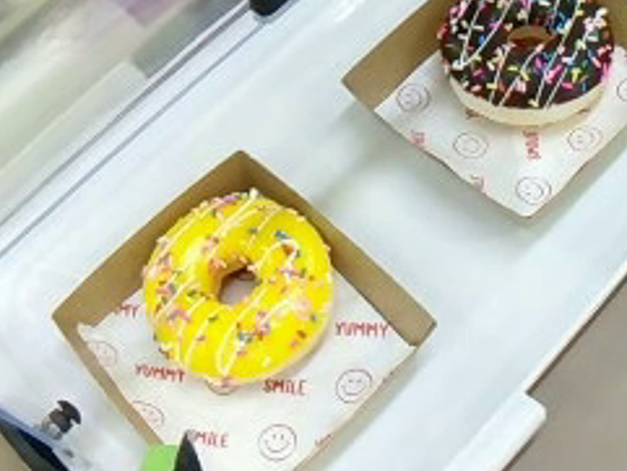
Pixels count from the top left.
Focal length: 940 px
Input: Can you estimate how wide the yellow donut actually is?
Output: 9.2 centimetres
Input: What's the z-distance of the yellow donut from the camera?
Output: 42.1 centimetres
